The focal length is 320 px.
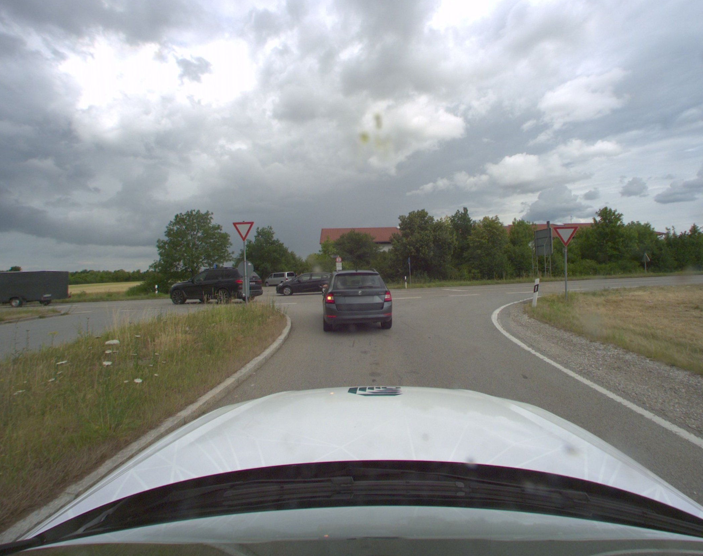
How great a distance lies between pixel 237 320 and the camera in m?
8.39

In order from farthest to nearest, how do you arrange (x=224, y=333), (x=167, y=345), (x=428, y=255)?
(x=428, y=255) → (x=224, y=333) → (x=167, y=345)

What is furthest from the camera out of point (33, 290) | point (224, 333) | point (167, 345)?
point (33, 290)

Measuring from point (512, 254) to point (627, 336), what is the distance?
32.9 meters

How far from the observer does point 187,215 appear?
1315 inches

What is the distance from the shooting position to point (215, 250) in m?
33.9

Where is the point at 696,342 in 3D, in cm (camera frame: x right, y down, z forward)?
(613, 114, 543)

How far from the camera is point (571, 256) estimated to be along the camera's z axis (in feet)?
121

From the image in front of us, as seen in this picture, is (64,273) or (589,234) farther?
(589,234)

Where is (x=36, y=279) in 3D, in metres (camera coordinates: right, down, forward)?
(-20.21, 0.08, 22.10)

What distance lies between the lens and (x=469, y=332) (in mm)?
7131

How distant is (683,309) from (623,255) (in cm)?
3757

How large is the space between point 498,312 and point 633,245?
39974 millimetres

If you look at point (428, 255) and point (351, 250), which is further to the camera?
point (351, 250)

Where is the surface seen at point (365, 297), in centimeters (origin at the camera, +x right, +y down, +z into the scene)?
(33, 42, 722)

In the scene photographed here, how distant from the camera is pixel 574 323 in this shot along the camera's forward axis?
7231 millimetres

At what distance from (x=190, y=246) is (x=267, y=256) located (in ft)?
49.5

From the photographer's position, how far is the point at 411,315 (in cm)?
985

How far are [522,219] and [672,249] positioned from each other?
1711 centimetres

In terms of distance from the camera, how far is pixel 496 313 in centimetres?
948

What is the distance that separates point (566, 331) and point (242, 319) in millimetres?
7682

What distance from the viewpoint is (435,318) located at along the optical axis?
30.0ft
